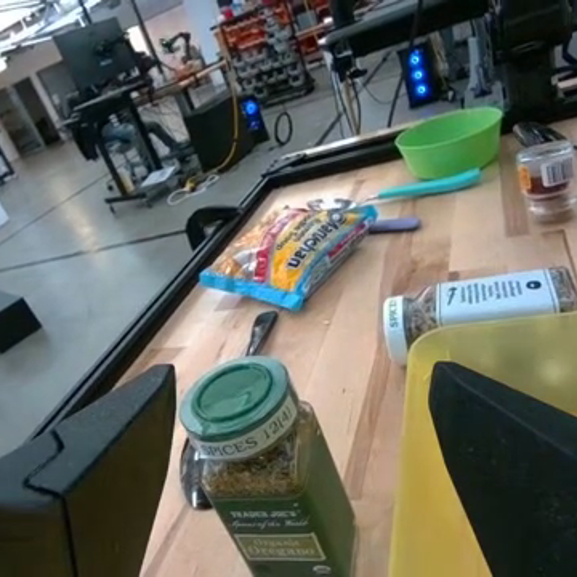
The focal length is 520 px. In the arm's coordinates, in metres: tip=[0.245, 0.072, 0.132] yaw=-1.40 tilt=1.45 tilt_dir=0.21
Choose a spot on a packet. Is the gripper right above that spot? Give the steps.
Packet: pixel (274, 265)
Where the gripper would land: below the picture
Error right in the picture ≈ -0.036 m
Error up in the picture ≈ 0.337 m
Picture right, in the arm's axes = (cos(yaw), sin(yaw)) = (cos(-1.40), sin(-1.40)) = (0.170, -0.985)
Picture up, in the arm's axes = (-sin(yaw), cos(yaw)) = (0.985, 0.170)
Move = error right × picture right + error up × picture up = -0.036 × (0.170, -0.985) + 0.337 × (0.985, 0.170) = (0.326, 0.093) m
Goal = tip + move = (0.245, 0.072) + (0.326, 0.093) = (0.571, 0.165) m
Distance to move = √(0.326² + 0.093²) = 0.339 m
Lined up (within 0.02 m)? 0.339 ≥ 0.02, so no
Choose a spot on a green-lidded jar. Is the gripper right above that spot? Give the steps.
Green-lidded jar: pixel (271, 478)
Where the gripper would land: below the picture
Error right in the picture ≈ -0.034 m
Error up in the picture ≈ 0.057 m
Picture right, in the arm's axes = (cos(yaw), sin(yaw)) = (cos(-1.40), sin(-1.40)) = (0.170, -0.985)
Picture up, in the arm's axes = (-sin(yaw), cos(yaw)) = (0.985, 0.170)
Move = error right × picture right + error up × picture up = -0.034 × (0.170, -0.985) + 0.057 × (0.985, 0.170) = (0.050, 0.043) m
Goal = tip + move = (0.245, 0.072) + (0.050, 0.043) = (0.295, 0.115) m
Distance to move = √(0.050² + 0.043²) = 0.066 m
Lined up (within 0.02 m)? 0.066 ≥ 0.02, so no
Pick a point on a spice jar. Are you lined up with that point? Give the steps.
Spice jar: pixel (537, 290)
Where the gripper would land: below the picture
Error right in the picture ≈ 0.117 m
Error up in the picture ≈ 0.171 m
Picture right, in the arm's axes = (cos(yaw), sin(yaw)) = (cos(-1.40), sin(-1.40)) = (0.170, -0.985)
Picture up, in the arm's axes = (-sin(yaw), cos(yaw)) = (0.985, 0.170)
Move = error right × picture right + error up × picture up = 0.117 × (0.170, -0.985) + 0.171 × (0.985, 0.170) = (0.188, -0.086) m
Goal = tip + move = (0.245, 0.072) + (0.188, -0.086) = (0.433, -0.014) m
Distance to move = √(0.188² + (-0.086)²) = 0.207 m
Lined up (within 0.02 m)? 0.207 ≥ 0.02, so no
